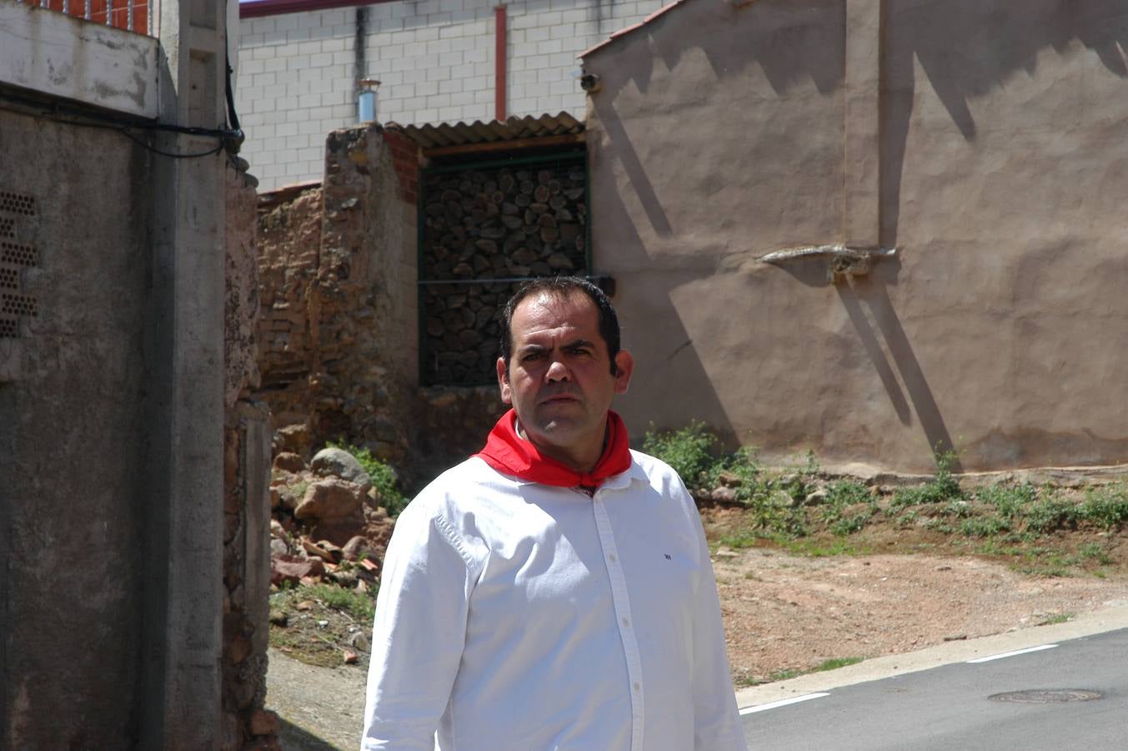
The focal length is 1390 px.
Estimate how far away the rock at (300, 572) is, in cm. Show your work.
Endpoints: (270, 570), (324, 569)
Physical size ≈ 37.5 cm
Apparent size = √((324 − 270)² + (570 − 569)²) = 54 px
Depth = focal length × physical size ÷ apparent size = 1390 × 37.5 ÷ 54 = 965.3 cm
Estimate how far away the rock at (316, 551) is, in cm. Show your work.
Endpoints: (301, 544), (334, 557)
Physical size ≈ 26.2 cm
Apparent size = √((334 − 301)² + (557 − 544)²) = 35 px
Depth = focal length × physical size ÷ apparent size = 1390 × 26.2 ÷ 35 = 1040.5 cm
